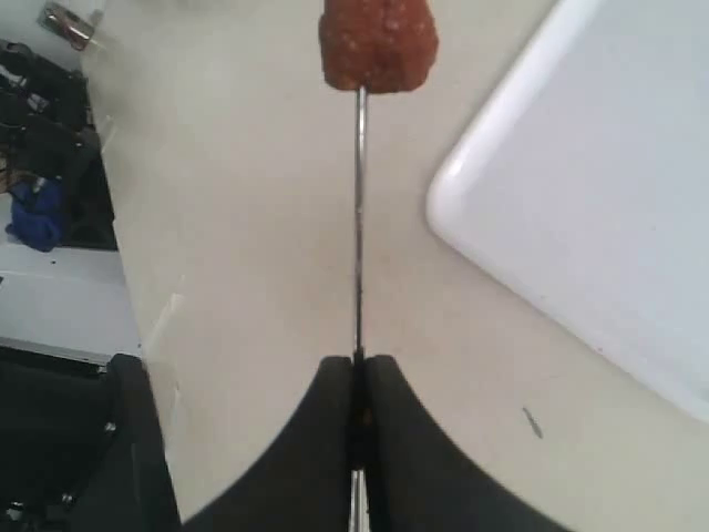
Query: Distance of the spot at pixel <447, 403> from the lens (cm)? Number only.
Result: 25.3
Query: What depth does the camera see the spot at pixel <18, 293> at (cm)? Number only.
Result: 110.0
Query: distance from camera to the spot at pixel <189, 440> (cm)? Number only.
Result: 39.4
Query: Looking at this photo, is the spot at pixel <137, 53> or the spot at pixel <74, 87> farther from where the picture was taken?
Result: spot at pixel <74, 87>
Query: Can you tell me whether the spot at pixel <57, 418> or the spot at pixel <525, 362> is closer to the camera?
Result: spot at pixel <525, 362>
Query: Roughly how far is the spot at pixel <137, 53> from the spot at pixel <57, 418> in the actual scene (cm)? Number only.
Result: 83.1
